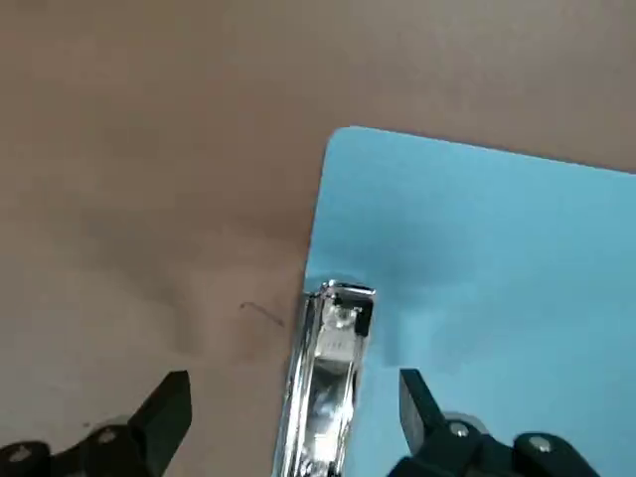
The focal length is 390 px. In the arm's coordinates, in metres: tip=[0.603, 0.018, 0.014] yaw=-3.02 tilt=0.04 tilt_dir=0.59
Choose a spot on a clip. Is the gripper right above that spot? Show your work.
Clip: at (333, 374)
Where the gripper would land: (299, 369)
Error right in the picture ≈ 0.014 m
Error up in the picture ≈ -0.002 m
Picture right, in the arm's axes = (cos(yaw), sin(yaw)) = (cos(-3.02), sin(-3.02)) = (-0.993, -0.121)
Picture up, in the arm's axes = (-sin(yaw), cos(yaw)) = (0.121, -0.993)
Move = error right · picture right + error up · picture up = 0.014 · (-0.993, -0.121) + (-0.002) · (0.121, -0.993) = (-0.014, 0.000) m
Target = tip + move = (0.603, 0.018) + (-0.014, 0.000) = (0.589, 0.018) m
Distance to move = √((-0.014)² + 0.000²) = 0.014 m
Lined up (within 0.02 m)? 0.014 < 0.02, so yes
